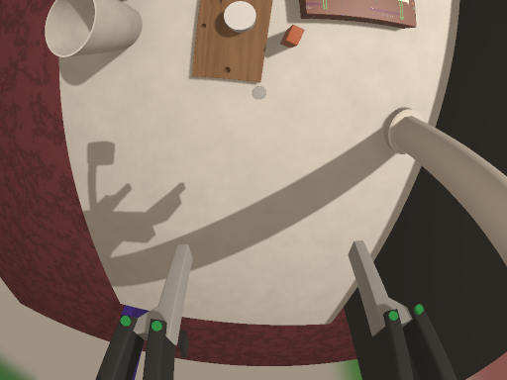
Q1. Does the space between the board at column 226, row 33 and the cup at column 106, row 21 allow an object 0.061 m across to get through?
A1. Yes.

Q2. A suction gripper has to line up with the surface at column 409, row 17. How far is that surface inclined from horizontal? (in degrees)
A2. Approximately 0 degrees.

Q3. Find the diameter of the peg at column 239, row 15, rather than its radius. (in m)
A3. Approximately 0.043 m.

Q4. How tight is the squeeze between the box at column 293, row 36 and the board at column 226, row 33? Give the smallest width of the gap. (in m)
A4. Approximately 0.021 m.

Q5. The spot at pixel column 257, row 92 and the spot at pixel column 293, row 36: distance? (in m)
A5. Approximately 0.116 m.

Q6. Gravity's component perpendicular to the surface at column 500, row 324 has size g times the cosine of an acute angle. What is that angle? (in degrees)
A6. Approximately 90 degrees.

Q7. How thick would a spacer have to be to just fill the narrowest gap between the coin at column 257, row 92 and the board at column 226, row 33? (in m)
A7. Approximately 0.007 m.

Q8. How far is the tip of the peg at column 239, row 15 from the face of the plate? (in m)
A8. Approximately 0.029 m.

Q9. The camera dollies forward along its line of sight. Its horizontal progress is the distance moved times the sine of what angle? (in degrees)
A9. Approximately 31 degrees.

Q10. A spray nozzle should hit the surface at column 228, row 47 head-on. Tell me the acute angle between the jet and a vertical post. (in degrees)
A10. Approximately 0 degrees.

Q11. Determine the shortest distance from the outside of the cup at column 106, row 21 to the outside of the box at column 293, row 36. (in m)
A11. Approximately 0.220 m.

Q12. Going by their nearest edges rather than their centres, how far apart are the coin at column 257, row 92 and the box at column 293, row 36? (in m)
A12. Approximately 0.075 m.

